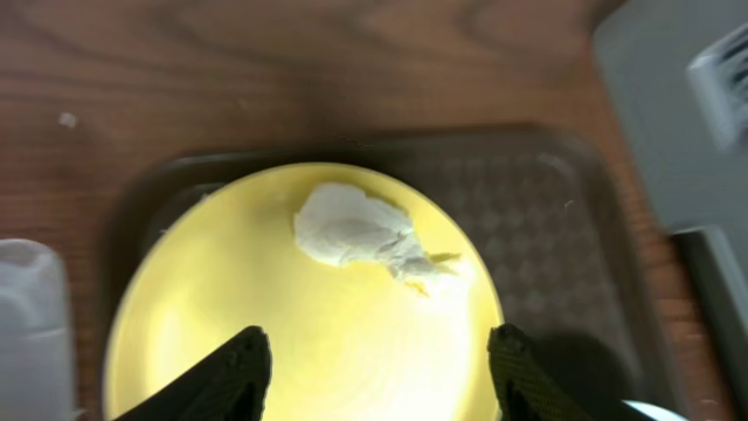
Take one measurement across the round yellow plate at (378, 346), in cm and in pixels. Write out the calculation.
Real size ≈ 17.9 cm
Edge pixels: (126, 292), (494, 292)
Size in the image = 494 − 126 = 368 px
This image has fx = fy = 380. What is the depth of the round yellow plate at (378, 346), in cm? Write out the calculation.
Distance = focal length × real size ÷ size in the image = 380 × 17.9 ÷ 368 = 18.5 cm
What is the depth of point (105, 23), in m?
0.23
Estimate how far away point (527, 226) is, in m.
0.24
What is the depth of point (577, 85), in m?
0.28
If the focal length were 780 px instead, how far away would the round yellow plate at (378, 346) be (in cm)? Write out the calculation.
Distance = focal length × real size ÷ size in the image = 780 × 17.9 ÷ 368 = 37.9 cm
